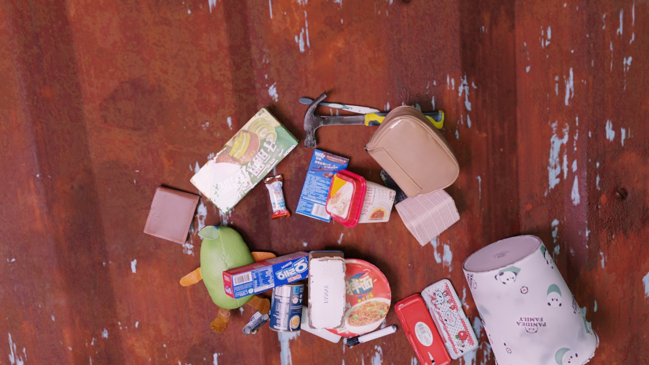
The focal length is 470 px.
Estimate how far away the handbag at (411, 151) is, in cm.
102.3
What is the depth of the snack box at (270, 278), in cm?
105.6
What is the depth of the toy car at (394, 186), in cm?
109.7
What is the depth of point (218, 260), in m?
1.04
